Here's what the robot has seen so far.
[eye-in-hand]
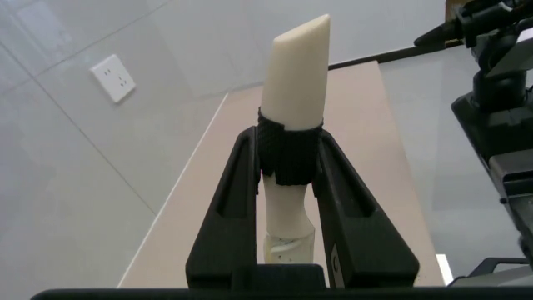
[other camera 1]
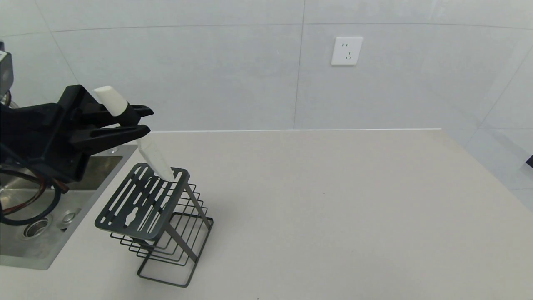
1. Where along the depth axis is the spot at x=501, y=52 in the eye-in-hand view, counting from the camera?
49.8cm
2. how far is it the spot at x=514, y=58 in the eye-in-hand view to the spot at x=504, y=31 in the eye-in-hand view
5.3cm
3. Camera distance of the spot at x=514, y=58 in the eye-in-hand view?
49.9cm
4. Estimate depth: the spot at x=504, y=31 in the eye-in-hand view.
48.8cm
